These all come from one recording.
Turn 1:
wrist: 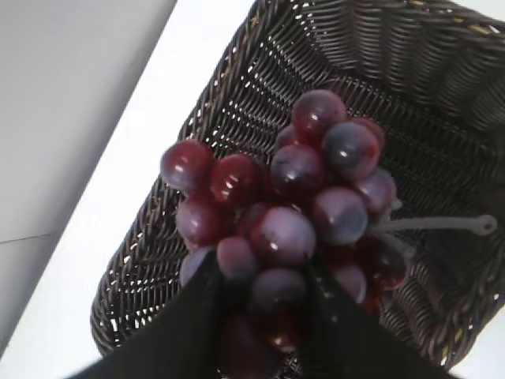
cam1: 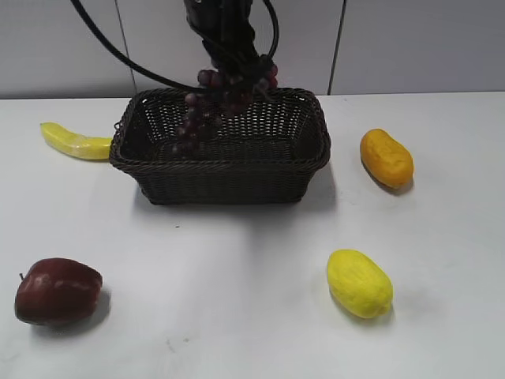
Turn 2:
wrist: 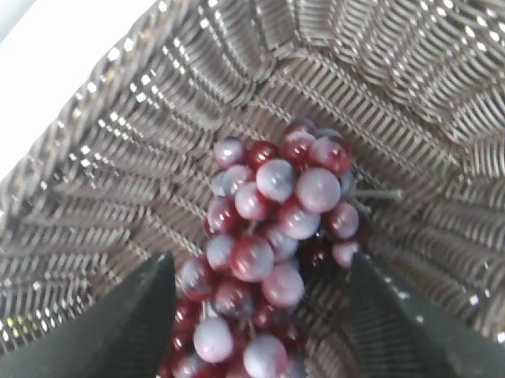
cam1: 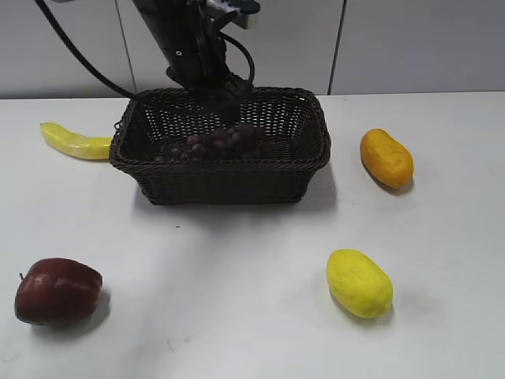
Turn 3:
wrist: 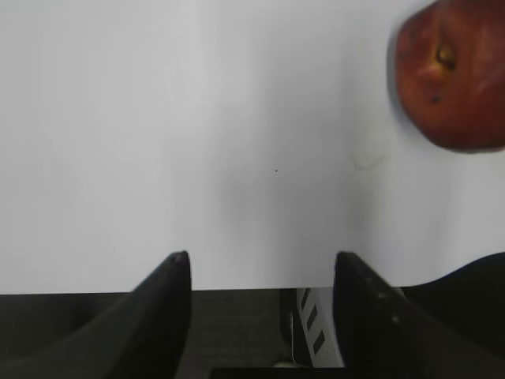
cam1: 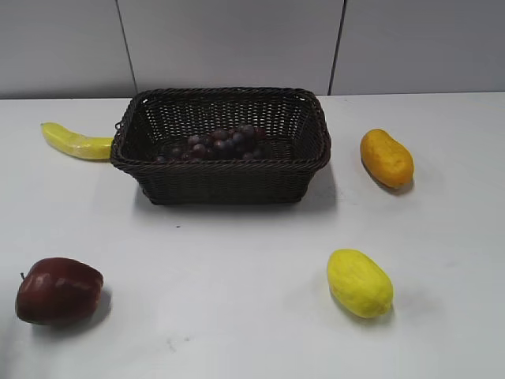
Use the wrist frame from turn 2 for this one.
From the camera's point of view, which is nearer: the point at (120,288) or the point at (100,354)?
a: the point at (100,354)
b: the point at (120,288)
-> a
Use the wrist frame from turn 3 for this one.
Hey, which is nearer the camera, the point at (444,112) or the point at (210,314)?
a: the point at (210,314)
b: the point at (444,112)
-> b
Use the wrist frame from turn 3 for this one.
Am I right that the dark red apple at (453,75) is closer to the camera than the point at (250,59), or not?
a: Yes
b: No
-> a
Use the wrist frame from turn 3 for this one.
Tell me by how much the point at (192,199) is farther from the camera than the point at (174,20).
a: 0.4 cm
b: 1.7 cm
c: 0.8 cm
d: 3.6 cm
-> d
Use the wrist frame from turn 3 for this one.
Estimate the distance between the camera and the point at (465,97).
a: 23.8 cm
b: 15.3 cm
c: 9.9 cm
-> b
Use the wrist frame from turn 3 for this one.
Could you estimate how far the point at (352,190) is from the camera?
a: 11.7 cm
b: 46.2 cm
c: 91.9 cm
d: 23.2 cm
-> d
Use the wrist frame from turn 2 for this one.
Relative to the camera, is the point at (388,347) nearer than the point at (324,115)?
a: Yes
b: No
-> a
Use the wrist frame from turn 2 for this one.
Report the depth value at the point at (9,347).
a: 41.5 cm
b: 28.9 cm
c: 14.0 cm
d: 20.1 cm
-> d
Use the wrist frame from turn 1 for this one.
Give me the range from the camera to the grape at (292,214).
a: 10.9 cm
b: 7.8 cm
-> a
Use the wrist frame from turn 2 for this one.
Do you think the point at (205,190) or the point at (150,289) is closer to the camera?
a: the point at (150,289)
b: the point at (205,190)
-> a
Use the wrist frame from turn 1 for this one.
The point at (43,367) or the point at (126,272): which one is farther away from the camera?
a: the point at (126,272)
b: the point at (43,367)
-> b
